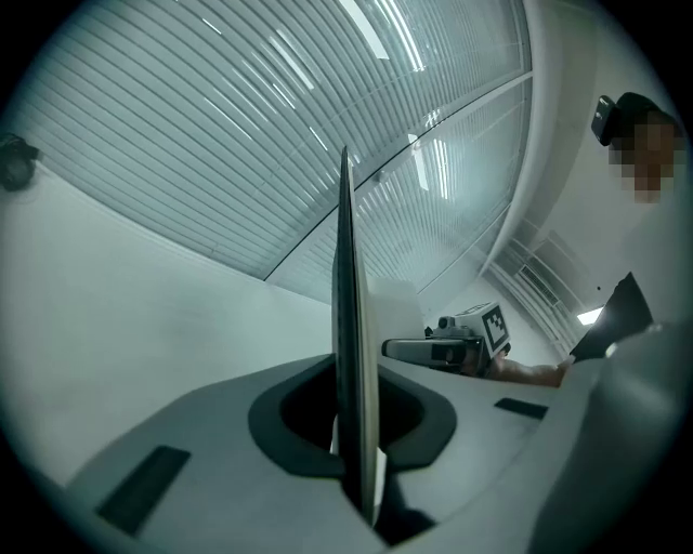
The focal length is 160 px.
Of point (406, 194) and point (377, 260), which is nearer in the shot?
point (406, 194)

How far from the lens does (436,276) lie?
4.873 feet

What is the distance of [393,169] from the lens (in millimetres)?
411

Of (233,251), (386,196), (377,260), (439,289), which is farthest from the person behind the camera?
(439,289)

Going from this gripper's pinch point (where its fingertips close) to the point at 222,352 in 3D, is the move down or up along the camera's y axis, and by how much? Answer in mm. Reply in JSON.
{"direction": "down", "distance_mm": 69}

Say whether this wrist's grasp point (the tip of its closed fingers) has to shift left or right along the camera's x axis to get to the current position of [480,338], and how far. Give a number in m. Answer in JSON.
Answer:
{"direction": "right", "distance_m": 0.165}

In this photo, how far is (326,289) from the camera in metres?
0.642

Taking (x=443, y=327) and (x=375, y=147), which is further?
(x=375, y=147)

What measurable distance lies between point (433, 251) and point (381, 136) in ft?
2.841

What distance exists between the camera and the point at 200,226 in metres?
0.267

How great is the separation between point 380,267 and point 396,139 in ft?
1.773

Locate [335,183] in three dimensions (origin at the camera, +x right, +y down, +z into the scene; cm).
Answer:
(-3.0, -23.4, 37.4)

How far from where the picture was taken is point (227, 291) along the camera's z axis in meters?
0.311

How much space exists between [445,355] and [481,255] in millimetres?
2613

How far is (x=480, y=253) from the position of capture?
1.858m

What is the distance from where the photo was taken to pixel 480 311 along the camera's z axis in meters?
0.187

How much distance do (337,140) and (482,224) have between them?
1.559m

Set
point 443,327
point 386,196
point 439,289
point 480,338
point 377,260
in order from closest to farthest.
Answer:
point 480,338, point 443,327, point 386,196, point 377,260, point 439,289

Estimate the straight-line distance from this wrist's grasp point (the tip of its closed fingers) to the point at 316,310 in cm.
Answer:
50.8

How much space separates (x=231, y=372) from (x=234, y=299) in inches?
6.52

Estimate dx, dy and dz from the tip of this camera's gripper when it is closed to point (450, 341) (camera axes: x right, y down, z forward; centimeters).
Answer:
(12.4, 2.9, 7.0)

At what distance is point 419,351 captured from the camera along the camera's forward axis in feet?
0.592

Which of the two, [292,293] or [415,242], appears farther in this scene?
[415,242]

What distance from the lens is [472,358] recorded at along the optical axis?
16.6cm

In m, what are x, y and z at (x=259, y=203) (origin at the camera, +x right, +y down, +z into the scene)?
(-0.191, -0.159, 0.313)

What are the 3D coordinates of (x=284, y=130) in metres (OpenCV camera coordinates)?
(-0.120, -0.280, 0.238)

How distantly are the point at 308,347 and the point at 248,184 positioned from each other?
41.1 centimetres
